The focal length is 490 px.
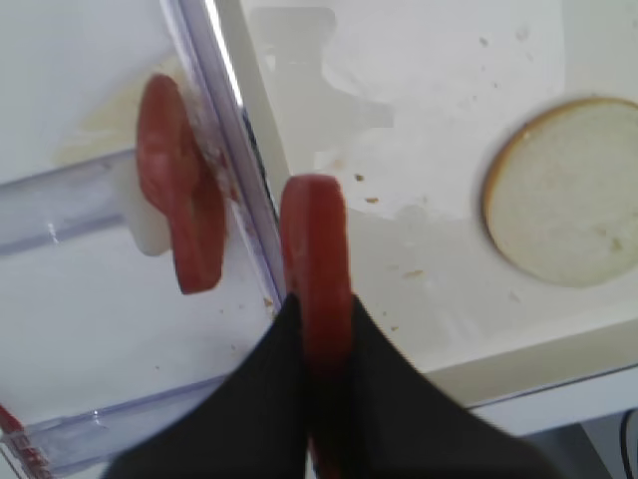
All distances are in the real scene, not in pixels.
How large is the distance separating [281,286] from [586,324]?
172mm

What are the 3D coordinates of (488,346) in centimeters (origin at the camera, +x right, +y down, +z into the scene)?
(9.6, 7.4, 27.9)

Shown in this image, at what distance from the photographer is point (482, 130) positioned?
0.766ft

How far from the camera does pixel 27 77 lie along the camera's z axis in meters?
0.217

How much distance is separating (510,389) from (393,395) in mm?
225

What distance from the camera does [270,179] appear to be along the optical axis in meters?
0.235

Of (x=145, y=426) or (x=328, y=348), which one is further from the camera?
(x=145, y=426)

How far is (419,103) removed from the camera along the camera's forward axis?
22.8cm

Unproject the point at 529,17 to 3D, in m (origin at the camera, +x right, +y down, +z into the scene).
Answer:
(0.092, -0.087, 0.217)

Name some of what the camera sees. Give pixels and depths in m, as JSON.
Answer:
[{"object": "thin bright-red tomato slice", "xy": [315, 260], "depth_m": 0.093}, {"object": "long cream-white tray", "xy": [345, 120], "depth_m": 0.229}]

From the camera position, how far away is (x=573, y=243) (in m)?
0.240

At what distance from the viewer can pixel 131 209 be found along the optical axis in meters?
0.181

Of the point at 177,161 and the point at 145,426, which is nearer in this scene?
the point at 177,161

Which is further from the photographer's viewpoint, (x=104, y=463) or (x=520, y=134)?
(x=104, y=463)

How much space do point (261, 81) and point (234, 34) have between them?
22mm

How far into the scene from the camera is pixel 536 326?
275mm

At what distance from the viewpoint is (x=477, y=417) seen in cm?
6.7

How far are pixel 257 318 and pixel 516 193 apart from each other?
5.79 inches
